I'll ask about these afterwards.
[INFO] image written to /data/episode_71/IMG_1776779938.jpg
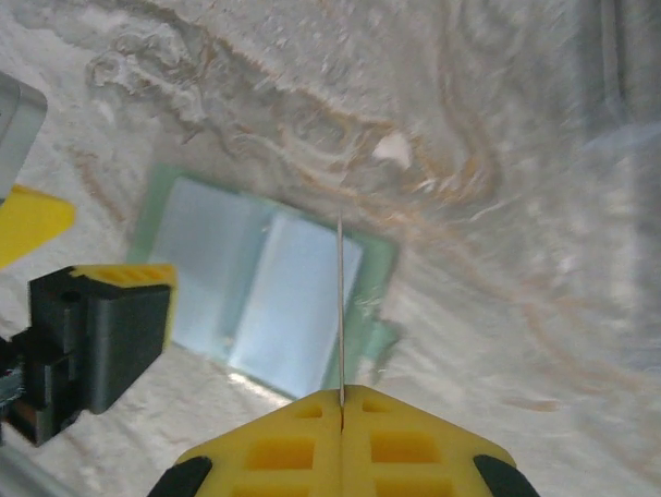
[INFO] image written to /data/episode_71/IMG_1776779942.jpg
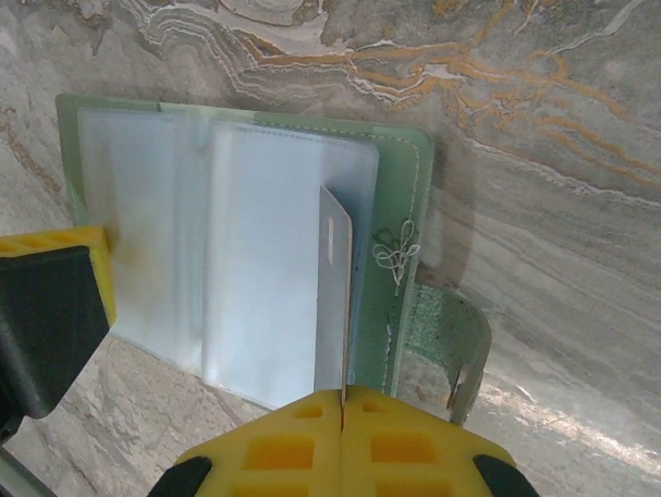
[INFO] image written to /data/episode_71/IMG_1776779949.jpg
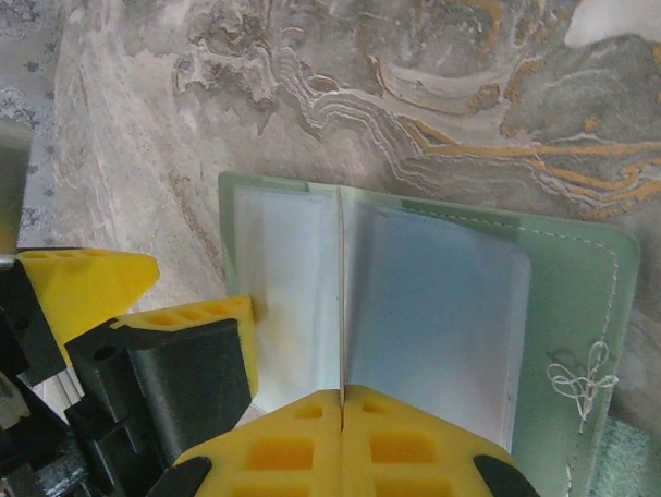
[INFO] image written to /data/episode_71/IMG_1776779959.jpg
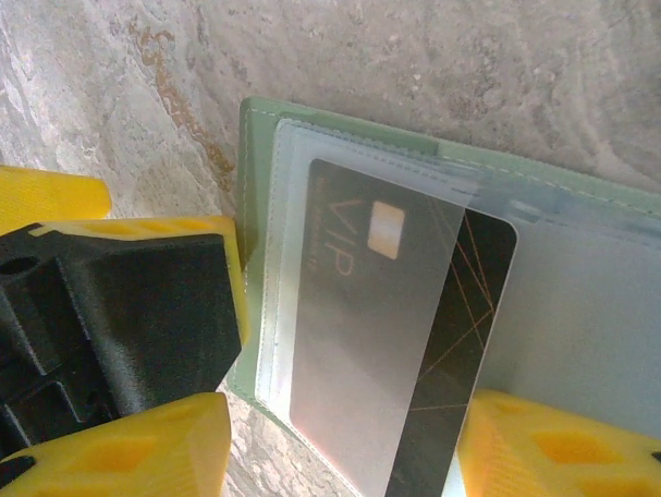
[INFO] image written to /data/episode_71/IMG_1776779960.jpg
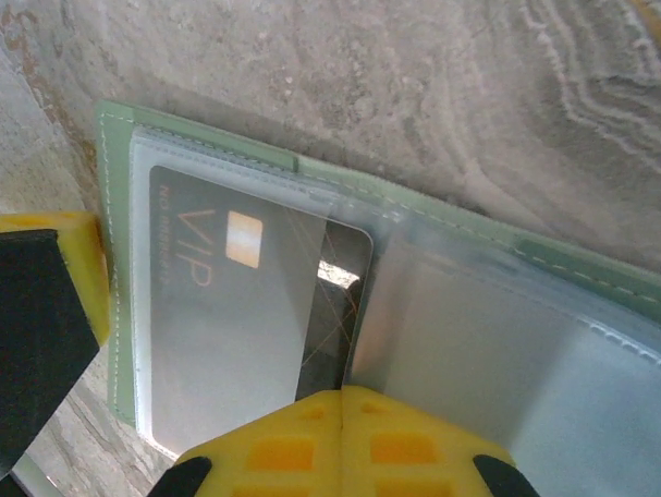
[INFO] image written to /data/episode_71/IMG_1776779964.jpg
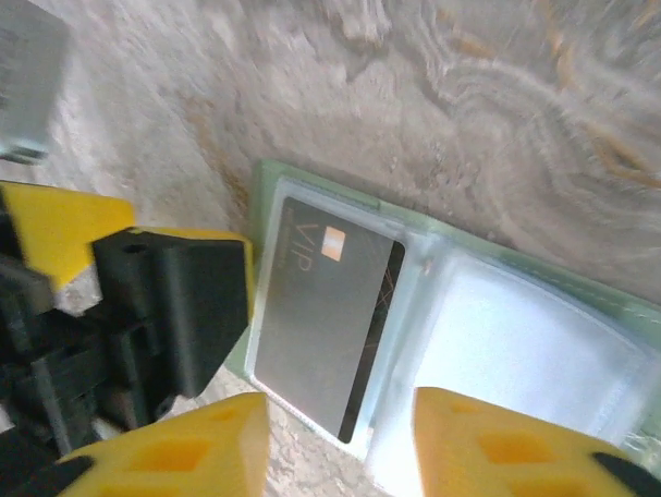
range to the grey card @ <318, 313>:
17 centimetres
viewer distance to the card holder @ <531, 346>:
13 centimetres
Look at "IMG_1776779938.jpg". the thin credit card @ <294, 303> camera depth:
25 centimetres
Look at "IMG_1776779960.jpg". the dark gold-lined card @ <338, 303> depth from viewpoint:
9 centimetres
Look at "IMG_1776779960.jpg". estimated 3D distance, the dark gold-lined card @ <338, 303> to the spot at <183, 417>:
7 centimetres
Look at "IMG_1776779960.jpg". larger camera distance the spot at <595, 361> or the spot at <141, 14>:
The spot at <141, 14>
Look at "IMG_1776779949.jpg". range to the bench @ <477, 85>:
11 centimetres
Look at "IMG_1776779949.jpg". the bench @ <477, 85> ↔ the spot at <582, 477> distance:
10 centimetres
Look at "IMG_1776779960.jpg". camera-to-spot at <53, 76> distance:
13 centimetres
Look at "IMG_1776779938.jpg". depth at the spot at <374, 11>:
24 centimetres
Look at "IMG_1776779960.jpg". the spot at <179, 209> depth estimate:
10 centimetres
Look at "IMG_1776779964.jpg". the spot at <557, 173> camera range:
12 centimetres
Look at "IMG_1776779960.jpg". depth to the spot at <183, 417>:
12 centimetres
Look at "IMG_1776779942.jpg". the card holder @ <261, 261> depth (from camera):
14 centimetres
